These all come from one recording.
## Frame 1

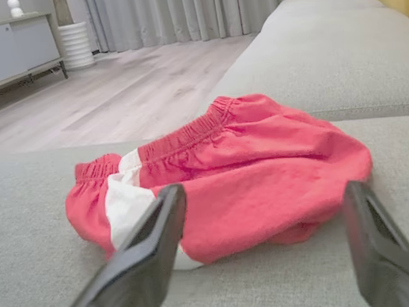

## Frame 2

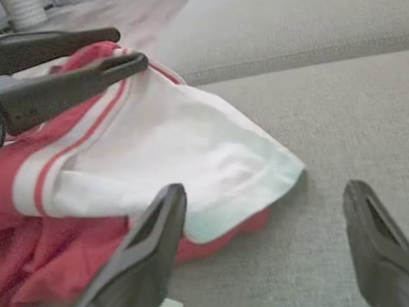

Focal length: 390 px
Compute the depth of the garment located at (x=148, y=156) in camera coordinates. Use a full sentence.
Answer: The garment located at (x=148, y=156) has a depth from the camera of 0.21 meters.
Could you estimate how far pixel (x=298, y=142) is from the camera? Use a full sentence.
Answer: The estimated depth of pixel (x=298, y=142) from the camera is 0.26 meters.
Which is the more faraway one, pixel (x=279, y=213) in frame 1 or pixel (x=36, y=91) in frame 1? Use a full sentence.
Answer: Looking at pixel (x=279, y=213) in frame 1 and pixel (x=36, y=91) in frame 1, the one further back is pixel (x=36, y=91) in frame 1.
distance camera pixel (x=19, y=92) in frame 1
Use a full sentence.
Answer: The depth of pixel (x=19, y=92) in frame 1 is 3.04 meters.
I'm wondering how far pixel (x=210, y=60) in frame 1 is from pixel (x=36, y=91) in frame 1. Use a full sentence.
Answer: The direct distance between pixel (x=36, y=91) in frame 1 and pixel (x=210, y=60) in frame 1 works out to 1.26 meters.
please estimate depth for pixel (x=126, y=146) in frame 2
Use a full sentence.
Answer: Pixel (x=126, y=146) in frame 2 is at a depth of 0.22 meters.
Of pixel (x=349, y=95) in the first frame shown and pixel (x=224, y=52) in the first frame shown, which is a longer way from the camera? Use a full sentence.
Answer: Of the two, pixel (x=349, y=95) in the first frame shown and pixel (x=224, y=52) in the first frame shown, the farther is pixel (x=224, y=52) in the first frame shown.
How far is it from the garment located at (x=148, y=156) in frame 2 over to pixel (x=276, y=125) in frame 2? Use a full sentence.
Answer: The direct distance between the garment located at (x=148, y=156) in frame 2 and pixel (x=276, y=125) in frame 2 works out to 0.11 meters.
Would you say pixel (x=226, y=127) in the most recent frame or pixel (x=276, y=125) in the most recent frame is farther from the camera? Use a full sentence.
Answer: Of pixel (x=226, y=127) in the most recent frame and pixel (x=276, y=125) in the most recent frame, the one farther from the camera is pixel (x=276, y=125) in the most recent frame.
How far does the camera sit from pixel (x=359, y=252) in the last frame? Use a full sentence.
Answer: Along the camera's viewing axis, pixel (x=359, y=252) in the last frame is 0.08 meters out.
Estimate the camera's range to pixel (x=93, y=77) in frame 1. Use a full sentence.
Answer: The depth of pixel (x=93, y=77) in frame 1 is 3.03 meters.
